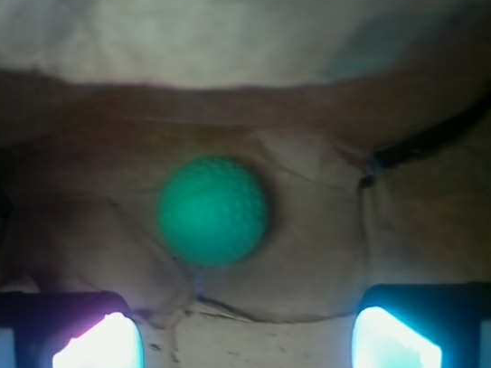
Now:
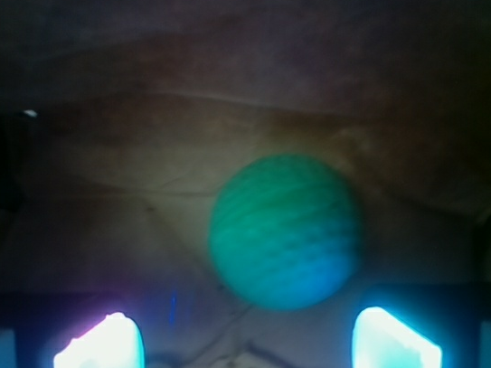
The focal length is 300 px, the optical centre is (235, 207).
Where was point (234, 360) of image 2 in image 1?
[189, 308]
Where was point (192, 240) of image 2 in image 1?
[149, 224]
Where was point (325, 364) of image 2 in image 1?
[254, 304]
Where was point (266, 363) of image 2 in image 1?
[212, 308]
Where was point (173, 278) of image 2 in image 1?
[138, 255]
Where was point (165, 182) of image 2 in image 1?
[124, 183]
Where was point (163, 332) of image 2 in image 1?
[134, 295]
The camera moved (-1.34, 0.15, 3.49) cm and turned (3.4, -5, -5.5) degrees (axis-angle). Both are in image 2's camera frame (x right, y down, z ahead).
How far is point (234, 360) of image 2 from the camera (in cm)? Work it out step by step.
In image 1: (189, 308)
Lens distortion: small
Corrected for the turn = (189, 308) rotated by (-3.4, 5, 5.5) degrees = (204, 323)
Shift in y = 323 - 360 = -37 px
Pixels from centre = 323 - 207 = 116 px
Depth = (focal length * move down - pixels from centre * move ahead) / shift = (300 * 0.15 - 116 * 3.49) / (-37) = (45 - 404.84) / (-37) = -359.84 / (-37) = 9.7 cm
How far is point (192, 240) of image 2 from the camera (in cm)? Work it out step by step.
In image 1: (149, 224)
Lens distortion: small
Corrected for the turn = (149, 224) rotated by (-3.4, 5, 5.5) degrees = (174, 234)
Shift in x = 174 - 192 = -18 px
Pixels from centre = 174 - 235 = -61 px
Depth = (focal length * move right - pixels from centre * move ahead) / shift = (300 * (-1.34) - (-61) * 3.49) / (-18) = (-402 - (-212.89)) / (-18) = -189.11 / (-18) = 10.5 cm
